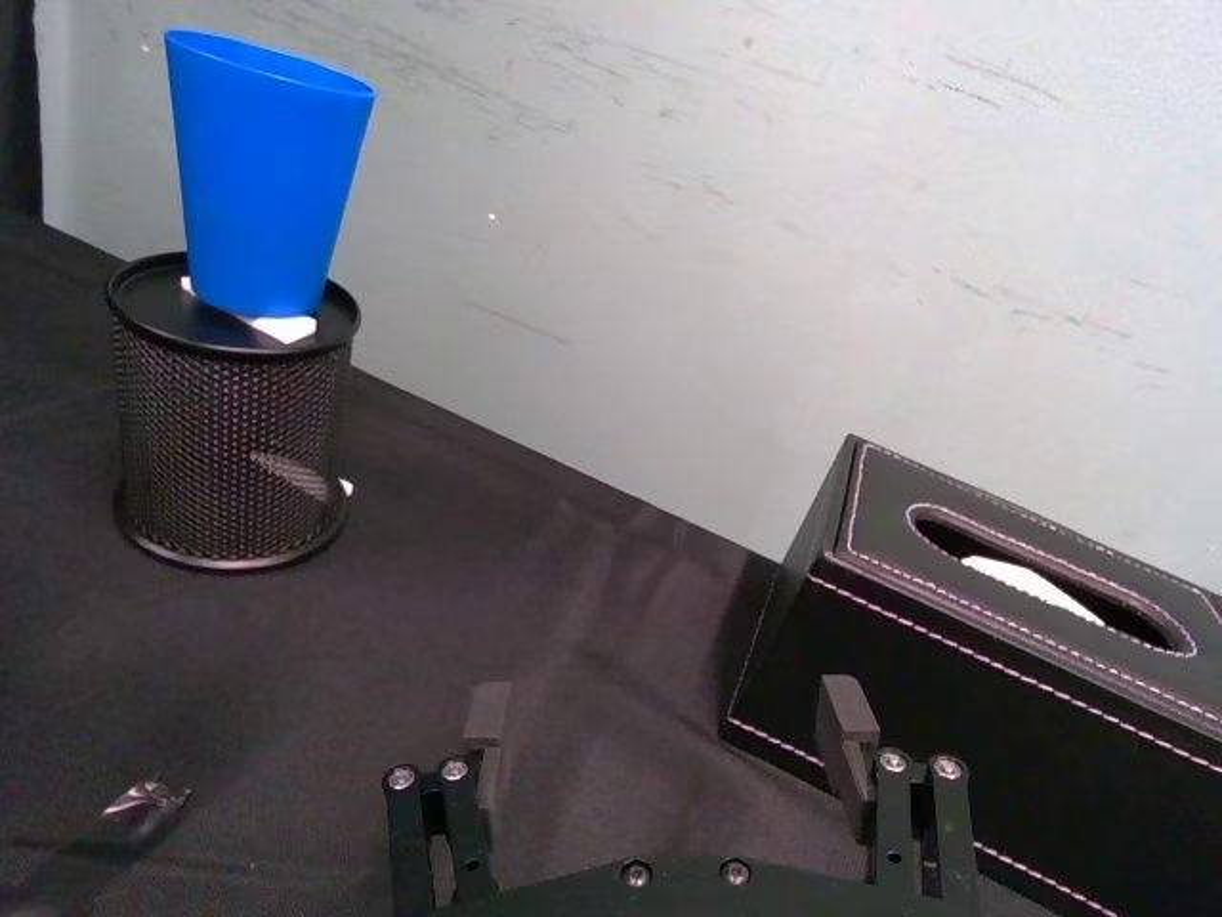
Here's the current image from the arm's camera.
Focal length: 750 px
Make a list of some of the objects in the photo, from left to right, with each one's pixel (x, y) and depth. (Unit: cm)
1. black mesh pen holder: [231, 432]; 25.9 cm
2. blue plastic cup: [268, 142]; 22.8 cm
3. black leather tissue box: [1077, 681]; 23.7 cm

